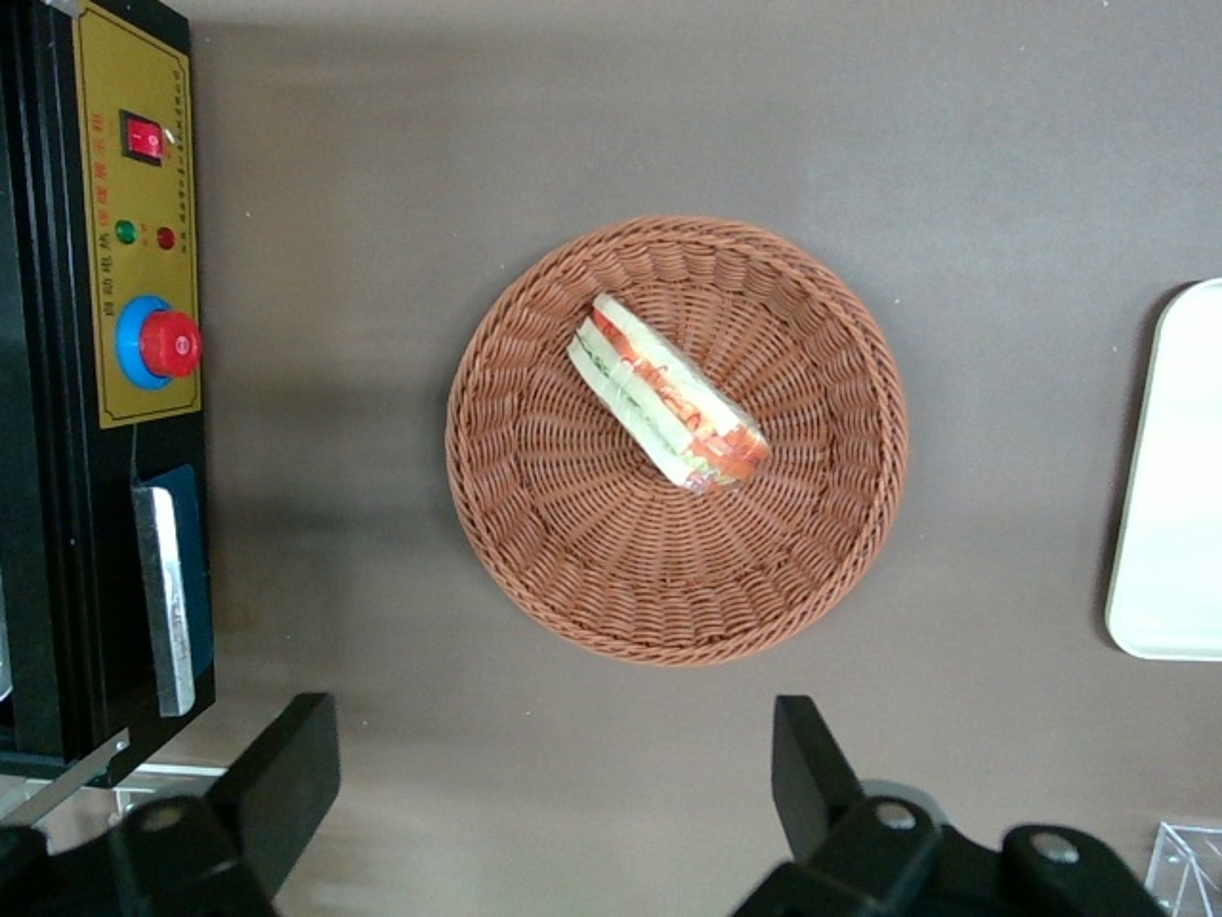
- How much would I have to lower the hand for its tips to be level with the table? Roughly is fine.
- 15 inches
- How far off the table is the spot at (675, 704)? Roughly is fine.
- 0 inches
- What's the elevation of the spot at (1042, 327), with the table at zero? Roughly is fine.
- 0 inches
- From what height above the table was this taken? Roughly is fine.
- 20 inches
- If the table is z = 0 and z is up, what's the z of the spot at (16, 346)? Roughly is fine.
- 6 inches
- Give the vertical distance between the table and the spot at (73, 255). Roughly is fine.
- 5 inches
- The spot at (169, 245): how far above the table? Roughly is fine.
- 2 inches
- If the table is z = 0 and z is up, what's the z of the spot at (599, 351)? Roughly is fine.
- 2 inches
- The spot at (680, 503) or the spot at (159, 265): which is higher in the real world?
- the spot at (159, 265)
